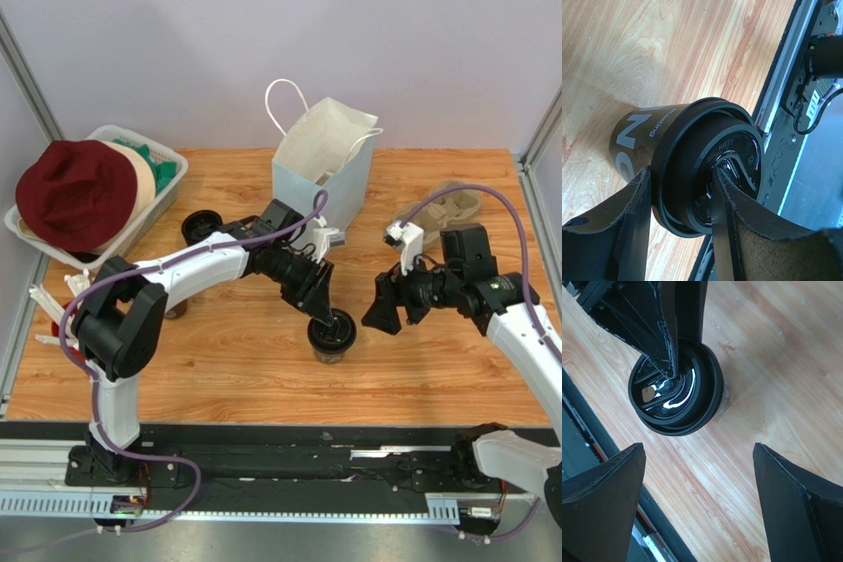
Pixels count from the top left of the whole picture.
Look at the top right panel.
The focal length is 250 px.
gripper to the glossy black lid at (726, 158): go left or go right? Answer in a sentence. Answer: To grasp the glossy black lid at (726, 158), the jaws have to slide right.
